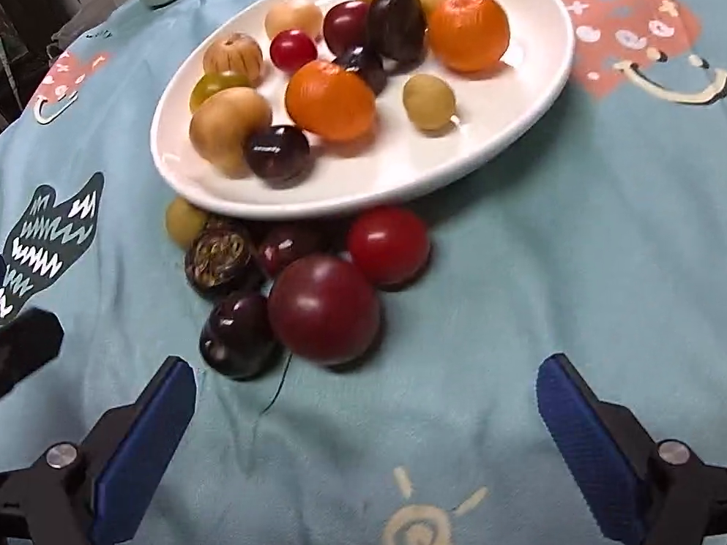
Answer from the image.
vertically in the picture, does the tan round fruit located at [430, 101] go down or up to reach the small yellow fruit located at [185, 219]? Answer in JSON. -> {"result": "down"}
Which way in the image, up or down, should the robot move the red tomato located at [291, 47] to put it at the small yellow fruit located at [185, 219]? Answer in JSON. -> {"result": "down"}
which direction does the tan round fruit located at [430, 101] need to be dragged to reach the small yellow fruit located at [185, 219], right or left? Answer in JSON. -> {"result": "left"}
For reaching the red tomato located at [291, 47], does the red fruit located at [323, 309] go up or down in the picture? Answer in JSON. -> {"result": "up"}
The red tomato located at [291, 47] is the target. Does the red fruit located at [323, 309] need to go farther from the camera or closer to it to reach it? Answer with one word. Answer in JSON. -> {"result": "farther"}
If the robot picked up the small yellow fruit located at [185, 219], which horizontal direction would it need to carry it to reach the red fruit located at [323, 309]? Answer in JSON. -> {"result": "right"}
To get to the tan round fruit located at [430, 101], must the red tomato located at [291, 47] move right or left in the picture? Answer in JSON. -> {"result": "right"}
